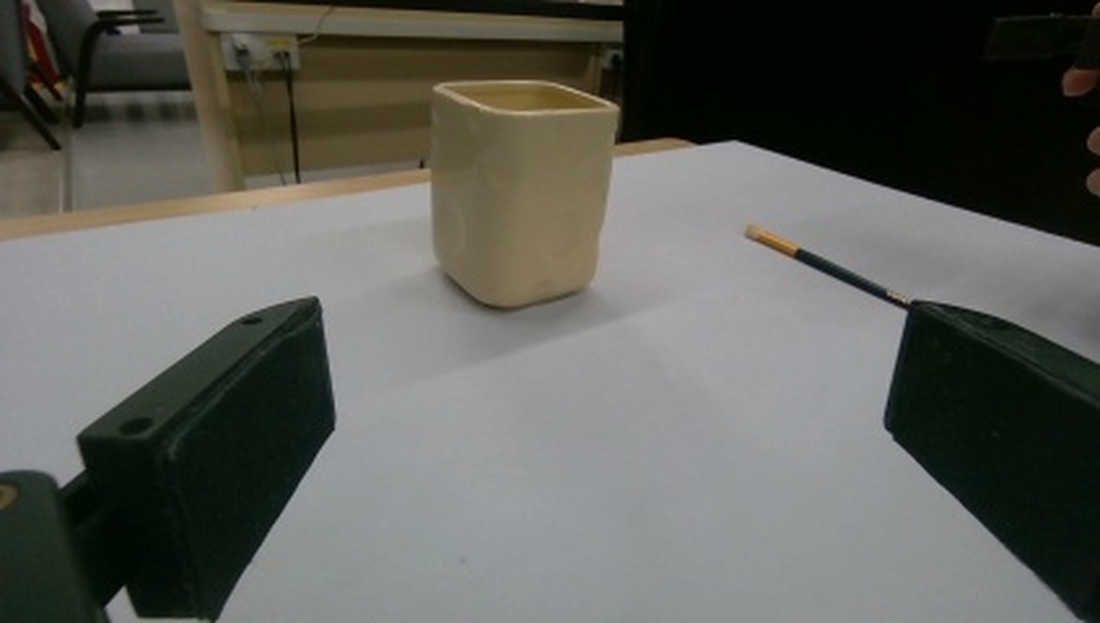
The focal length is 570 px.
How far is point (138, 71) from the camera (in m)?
2.977
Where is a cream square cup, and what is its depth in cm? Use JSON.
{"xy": [525, 133], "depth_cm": 26.8}
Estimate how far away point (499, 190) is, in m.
0.281
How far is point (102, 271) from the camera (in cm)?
33.1
